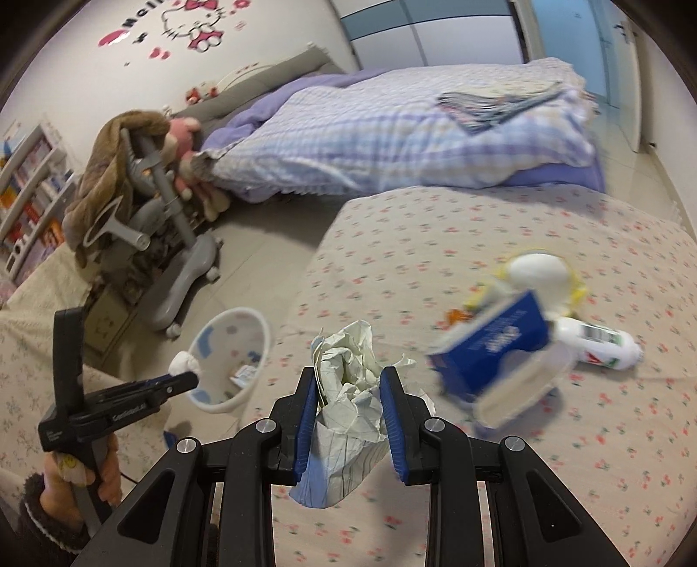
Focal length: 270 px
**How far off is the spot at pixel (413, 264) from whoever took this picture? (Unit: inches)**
I'd say 13.5 inches.

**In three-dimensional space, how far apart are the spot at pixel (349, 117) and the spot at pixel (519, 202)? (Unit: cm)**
Approximately 47.6 centimetres.

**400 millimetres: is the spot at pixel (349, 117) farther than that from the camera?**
yes

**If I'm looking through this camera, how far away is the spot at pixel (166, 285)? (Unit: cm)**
109.8 centimetres or so.

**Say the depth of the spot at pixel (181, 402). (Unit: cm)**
Looks like 77.2 centimetres.

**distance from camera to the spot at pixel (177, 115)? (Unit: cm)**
About 109.4 centimetres from the camera.

